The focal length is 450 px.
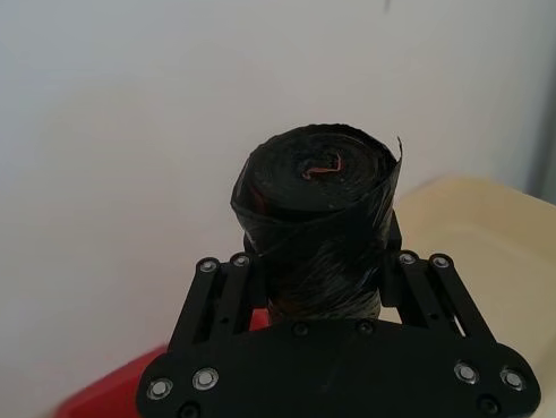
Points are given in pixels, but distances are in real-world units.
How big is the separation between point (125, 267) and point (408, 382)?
0.289m

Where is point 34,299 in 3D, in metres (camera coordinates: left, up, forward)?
(0.163, -0.060, 0.312)

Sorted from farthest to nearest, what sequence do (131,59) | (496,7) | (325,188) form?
(496,7), (131,59), (325,188)

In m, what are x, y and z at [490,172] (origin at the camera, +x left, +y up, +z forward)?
(-0.343, 0.058, 0.693)

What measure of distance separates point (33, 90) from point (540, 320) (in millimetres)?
512

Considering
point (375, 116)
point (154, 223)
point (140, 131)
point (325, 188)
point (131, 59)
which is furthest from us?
point (375, 116)

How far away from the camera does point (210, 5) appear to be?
0.301m

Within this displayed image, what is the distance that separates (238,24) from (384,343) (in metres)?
0.276

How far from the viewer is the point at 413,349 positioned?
0.347ft

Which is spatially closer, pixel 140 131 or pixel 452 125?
pixel 140 131

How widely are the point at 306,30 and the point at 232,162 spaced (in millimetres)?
125

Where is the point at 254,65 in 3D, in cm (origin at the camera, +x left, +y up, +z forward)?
(1.8, 11.2, 34.5)

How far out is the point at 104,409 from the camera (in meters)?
0.367

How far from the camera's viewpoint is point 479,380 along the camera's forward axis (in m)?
0.097

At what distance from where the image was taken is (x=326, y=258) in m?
0.143

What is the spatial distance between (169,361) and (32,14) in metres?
0.224

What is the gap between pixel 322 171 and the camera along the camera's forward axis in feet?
0.474

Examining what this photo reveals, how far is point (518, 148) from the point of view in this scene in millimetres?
721

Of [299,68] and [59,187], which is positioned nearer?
[59,187]

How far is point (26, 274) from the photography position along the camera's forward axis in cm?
30.1

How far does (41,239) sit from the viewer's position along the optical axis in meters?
0.299

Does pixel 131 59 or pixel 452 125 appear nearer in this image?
pixel 131 59

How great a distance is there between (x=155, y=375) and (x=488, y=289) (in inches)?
20.13
